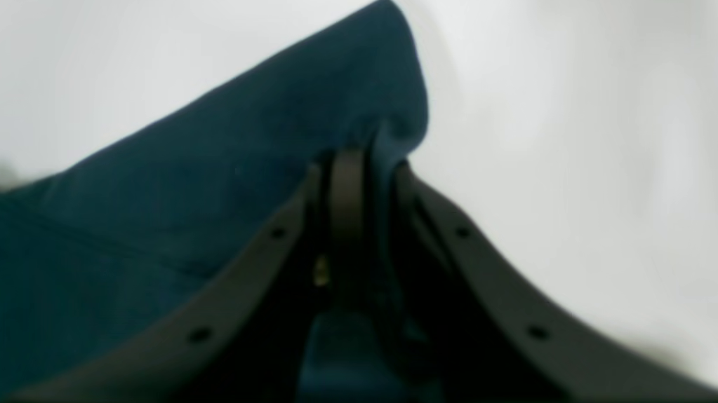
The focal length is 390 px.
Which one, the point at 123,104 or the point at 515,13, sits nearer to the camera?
the point at 515,13

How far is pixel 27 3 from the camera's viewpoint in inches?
7.74

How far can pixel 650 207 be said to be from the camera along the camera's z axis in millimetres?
112

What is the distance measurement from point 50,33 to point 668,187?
0.880 ft

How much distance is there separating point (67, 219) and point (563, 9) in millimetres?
211

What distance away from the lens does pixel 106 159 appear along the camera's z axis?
16.4cm

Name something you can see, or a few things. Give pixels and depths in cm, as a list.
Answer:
- t-shirt [222,155]: 14.8 cm

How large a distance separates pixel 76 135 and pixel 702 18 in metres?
0.247

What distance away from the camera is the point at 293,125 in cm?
13.8

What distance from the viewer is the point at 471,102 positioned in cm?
12.9

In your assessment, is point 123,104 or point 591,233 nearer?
point 591,233

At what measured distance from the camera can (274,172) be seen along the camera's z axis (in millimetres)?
141

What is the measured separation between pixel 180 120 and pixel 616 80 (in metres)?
0.156

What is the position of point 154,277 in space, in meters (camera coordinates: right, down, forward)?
(-0.083, 0.031, 0.159)

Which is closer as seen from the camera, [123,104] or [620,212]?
[620,212]

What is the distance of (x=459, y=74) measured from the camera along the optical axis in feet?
0.429

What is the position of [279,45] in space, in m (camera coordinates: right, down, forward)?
(-0.031, -0.062, 0.153)

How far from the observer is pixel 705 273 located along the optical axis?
0.353 feet
